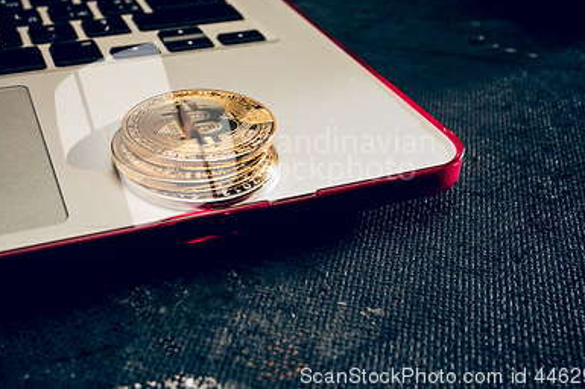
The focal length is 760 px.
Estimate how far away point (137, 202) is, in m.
0.181
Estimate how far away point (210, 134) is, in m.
0.191
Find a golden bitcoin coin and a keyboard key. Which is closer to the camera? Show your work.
Golden bitcoin coin: at (198, 128), depth ≈ 19.3 cm
Keyboard key: at (186, 17), depth ≈ 27.1 cm
Depths: 19.3 < 27.1
Closer to the camera: golden bitcoin coin
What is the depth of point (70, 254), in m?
0.172
